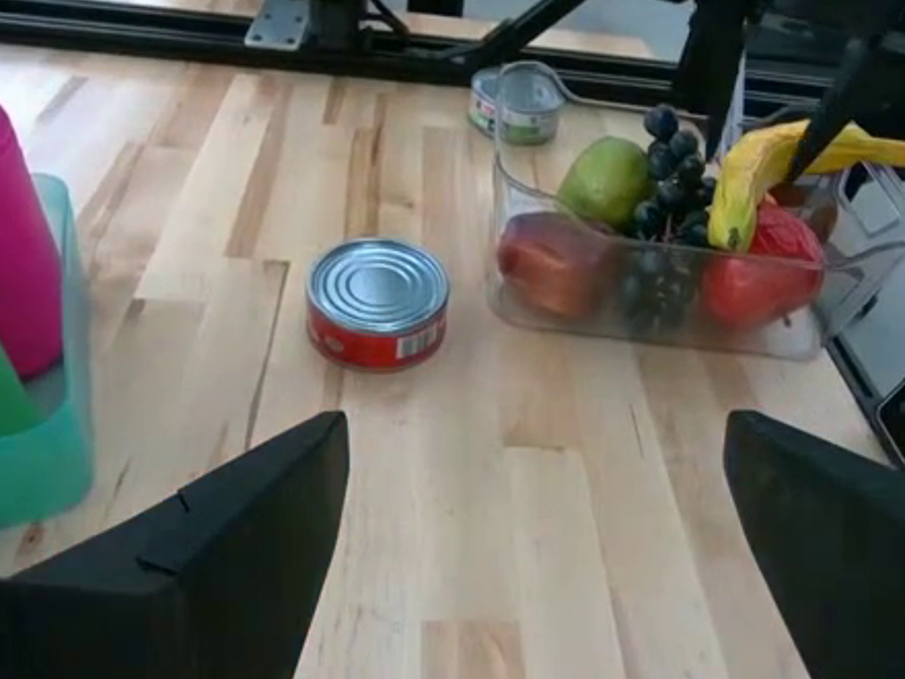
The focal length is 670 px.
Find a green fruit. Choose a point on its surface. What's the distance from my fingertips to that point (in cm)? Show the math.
Where the fingertips would meet: at (542, 436), depth ≈ 11.0 cm
Green fruit: at (603, 177), depth ≈ 44.6 cm
Forward = object depth - fingertip depth = 44.6 - 11.0 = 33.6 cm
Right of the fingertips ≈ 7.2 cm
Down from the fingertips ≈ -11.4 cm
Total distance = sqrt(forward^2 + right^2 + down^2) = sqrt(33.6^2 + 7.2^2 + (-11.4)^2) = 36.2 cm
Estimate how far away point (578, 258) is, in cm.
38.9
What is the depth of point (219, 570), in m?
0.06
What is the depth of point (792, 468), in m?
0.09
